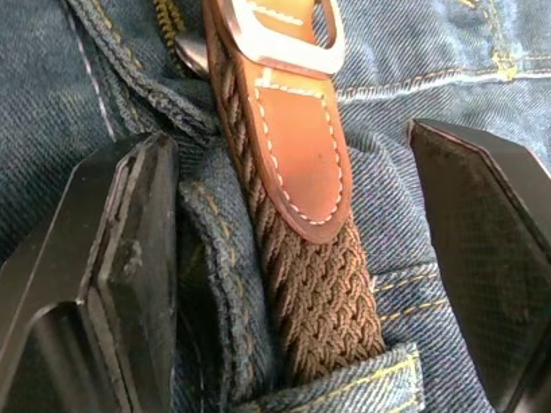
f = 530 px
Relative to the camera, the buckle at pixel 278,6 sits at a depth of 100 millimetres.
Between the spot at 447,82 and the buckle at pixel 278,6, the distance is 83 millimetres.
Measured from the camera, the spot at 104,331 is 63 millimetres away.
In camera coordinates, the spot at 88,285 has a depth of 60 millimetres.
